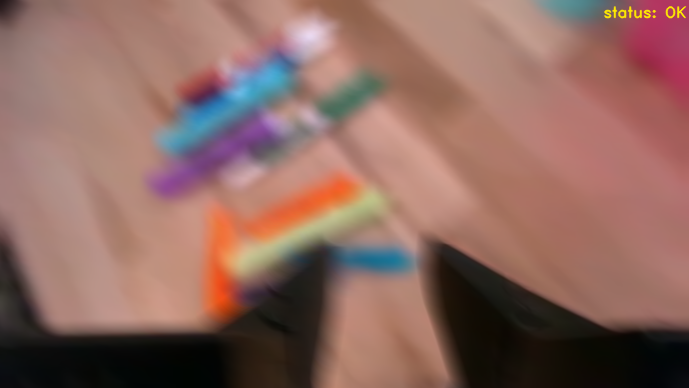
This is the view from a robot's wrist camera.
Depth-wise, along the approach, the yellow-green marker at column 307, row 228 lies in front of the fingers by 11.4 centimeters.
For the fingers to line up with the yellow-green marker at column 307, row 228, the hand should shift 3.9 centimeters left.
